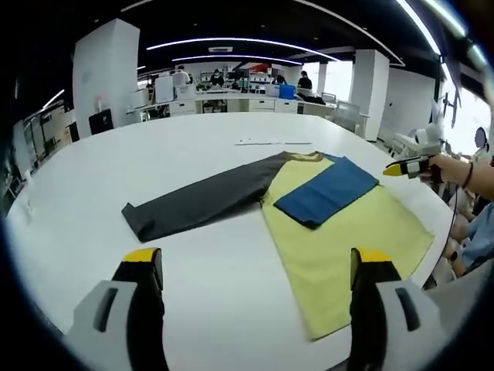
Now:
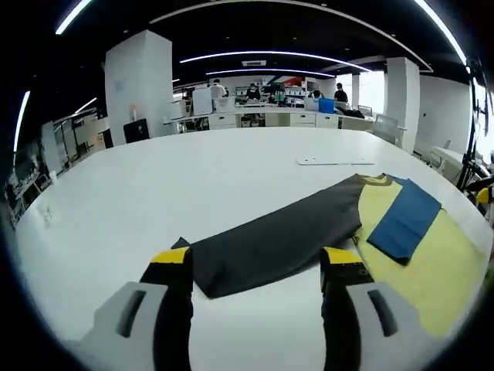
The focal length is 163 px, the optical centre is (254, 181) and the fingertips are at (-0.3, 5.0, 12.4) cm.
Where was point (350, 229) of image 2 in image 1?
[255, 194]
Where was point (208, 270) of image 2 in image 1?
[141, 222]
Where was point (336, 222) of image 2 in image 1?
[245, 189]
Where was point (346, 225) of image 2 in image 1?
[252, 190]
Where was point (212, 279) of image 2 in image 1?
[142, 228]
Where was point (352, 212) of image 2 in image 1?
[264, 182]
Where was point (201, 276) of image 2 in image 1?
[136, 226]
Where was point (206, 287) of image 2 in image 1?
[138, 233]
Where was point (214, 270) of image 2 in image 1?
[145, 223]
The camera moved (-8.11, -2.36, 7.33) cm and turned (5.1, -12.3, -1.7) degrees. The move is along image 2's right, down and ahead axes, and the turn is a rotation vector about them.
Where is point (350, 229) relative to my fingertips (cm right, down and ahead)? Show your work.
Match in image 1: (255, 194)
Lens distortion: too large to triangulate
Estimated depth: about 20.1 cm
Right of the camera: about 13.9 cm
Down from the camera: about 6.9 cm
From the fingertips = (right, down, depth) - fingertips = (13.9, 6.9, 20.1) - (-0.3, 5.0, 12.4) = (14.2, 1.9, 7.7) cm
Is that point where the fingertips would close? no
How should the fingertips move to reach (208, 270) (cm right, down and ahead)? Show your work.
Match in image 1: (141, 222)
Lens distortion: too large to triangulate
Estimated depth: about 17.4 cm
Right of the camera: about -5.6 cm
Down from the camera: about 10.9 cm
From the fingertips = (right, down, depth) - fingertips = (-5.6, 10.9, 17.4) - (-0.3, 5.0, 12.4) = (-5.3, 5.9, 5.0) cm
Is that point where the fingertips would close? no
